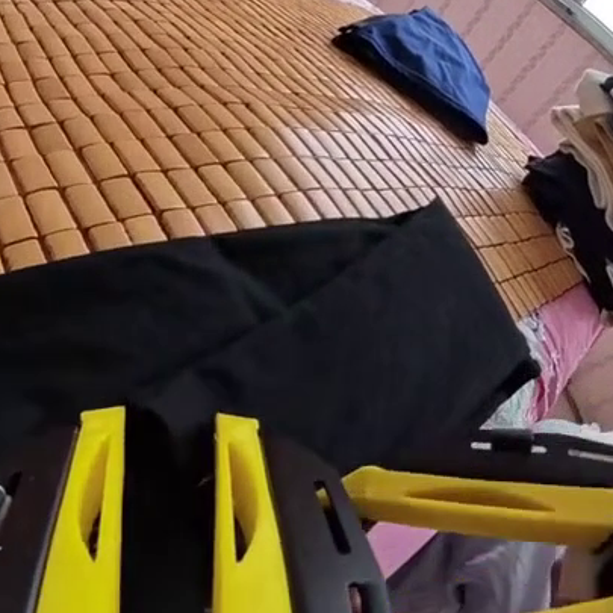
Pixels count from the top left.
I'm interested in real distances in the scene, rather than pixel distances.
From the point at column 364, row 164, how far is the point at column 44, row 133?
32 centimetres
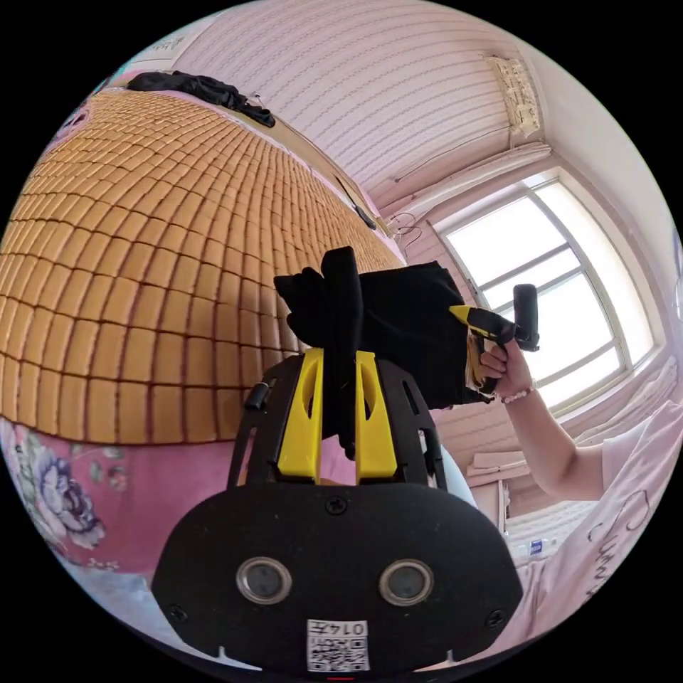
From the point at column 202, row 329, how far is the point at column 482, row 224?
274 centimetres
